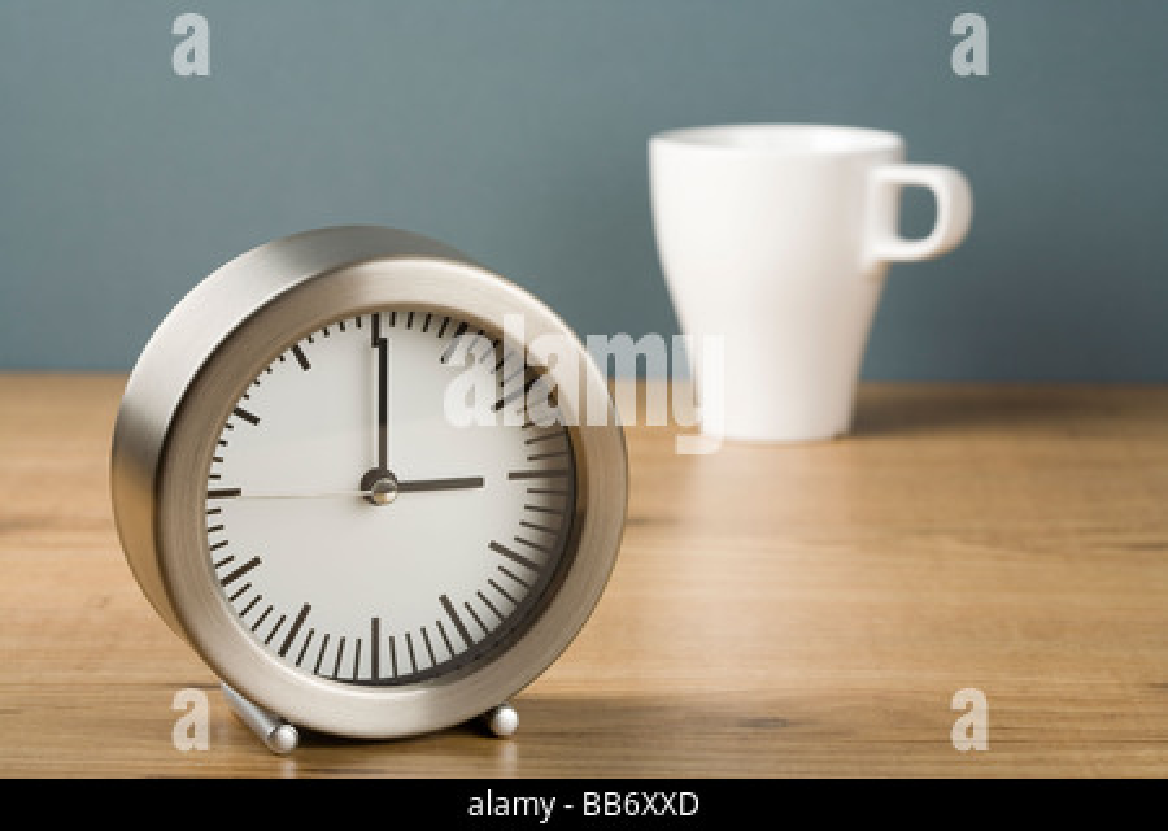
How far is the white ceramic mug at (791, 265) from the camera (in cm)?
86.6
